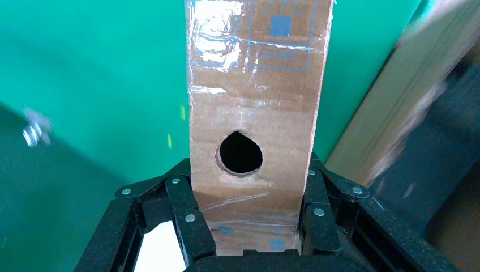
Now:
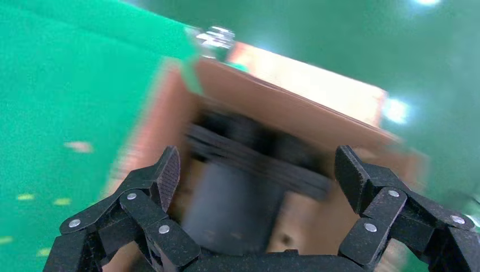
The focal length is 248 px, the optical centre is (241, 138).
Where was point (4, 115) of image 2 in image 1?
[152, 39]
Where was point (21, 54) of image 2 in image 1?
out of view
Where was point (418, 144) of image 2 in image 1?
out of view
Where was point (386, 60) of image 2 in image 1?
out of view
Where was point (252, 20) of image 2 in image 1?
out of view
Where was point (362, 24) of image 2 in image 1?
out of view
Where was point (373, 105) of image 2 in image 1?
out of view
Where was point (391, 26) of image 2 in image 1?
out of view
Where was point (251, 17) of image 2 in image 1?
out of view
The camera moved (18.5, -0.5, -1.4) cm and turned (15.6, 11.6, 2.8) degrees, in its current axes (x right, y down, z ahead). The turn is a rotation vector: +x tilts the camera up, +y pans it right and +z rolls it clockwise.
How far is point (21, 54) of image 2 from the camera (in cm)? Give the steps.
Match in image 1: out of view, so can't triangulate
Depth by eye: about 48.0 cm
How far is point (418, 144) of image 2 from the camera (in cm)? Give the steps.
Match in image 1: out of view, so can't triangulate
Depth by eye: about 45.6 cm
